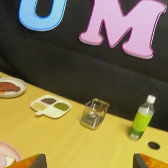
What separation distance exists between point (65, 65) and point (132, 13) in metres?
0.43

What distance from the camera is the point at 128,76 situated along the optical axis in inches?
31.79

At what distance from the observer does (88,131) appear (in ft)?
2.15

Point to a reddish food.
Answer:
(6, 87)

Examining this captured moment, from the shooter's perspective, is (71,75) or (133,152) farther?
(71,75)

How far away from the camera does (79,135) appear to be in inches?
24.69

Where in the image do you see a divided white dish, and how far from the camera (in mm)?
[50,105], 757 mm

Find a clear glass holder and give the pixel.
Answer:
[95, 114]

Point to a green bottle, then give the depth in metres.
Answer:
(142,117), 0.605 metres

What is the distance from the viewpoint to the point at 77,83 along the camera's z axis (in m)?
0.91

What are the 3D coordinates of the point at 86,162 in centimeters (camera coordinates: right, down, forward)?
(0.4, 27.5, 49.4)

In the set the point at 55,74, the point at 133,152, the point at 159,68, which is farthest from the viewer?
the point at 55,74

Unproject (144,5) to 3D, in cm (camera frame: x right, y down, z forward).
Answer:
(25.7, -38.9, 66.7)

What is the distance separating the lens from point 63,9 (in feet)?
2.59

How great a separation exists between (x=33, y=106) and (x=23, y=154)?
28.2cm

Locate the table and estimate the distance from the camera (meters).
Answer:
(89, 154), 0.533 meters

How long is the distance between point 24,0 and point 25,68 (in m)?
0.45

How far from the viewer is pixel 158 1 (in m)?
0.64

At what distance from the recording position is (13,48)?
0.97 metres

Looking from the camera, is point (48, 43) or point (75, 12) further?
point (48, 43)

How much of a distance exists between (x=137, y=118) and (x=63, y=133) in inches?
10.88

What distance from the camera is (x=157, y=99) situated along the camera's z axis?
2.613 feet
